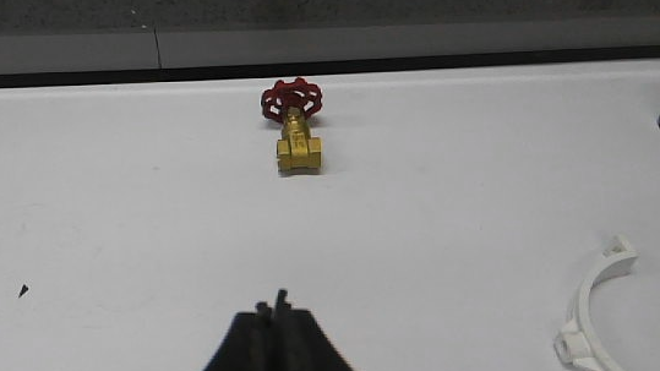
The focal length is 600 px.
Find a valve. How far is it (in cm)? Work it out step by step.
Position in the image: (288, 104)
Edge pixels: (291, 82), (291, 170)
Apparent span = 170 - 82 = 88 px
True span ~ 7.1 cm
Distance = focal length * true span / apparent span = 600 * 7.1 / 88 = 48.4 cm
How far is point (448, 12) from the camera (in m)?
0.518
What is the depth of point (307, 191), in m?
0.465
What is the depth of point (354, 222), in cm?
44.3
